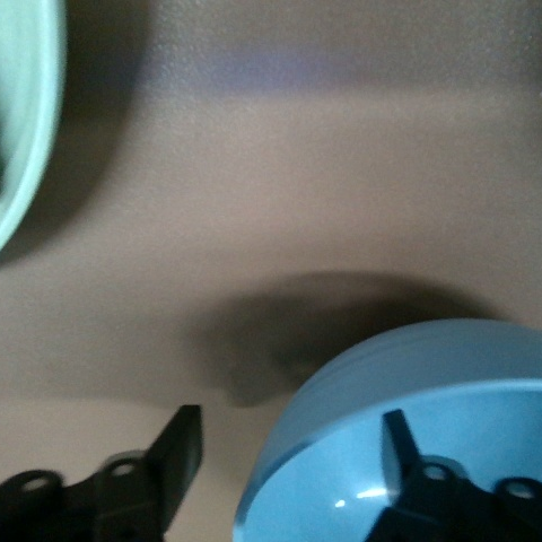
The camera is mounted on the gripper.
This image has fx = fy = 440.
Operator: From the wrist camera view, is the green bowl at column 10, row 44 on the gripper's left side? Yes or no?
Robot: Yes
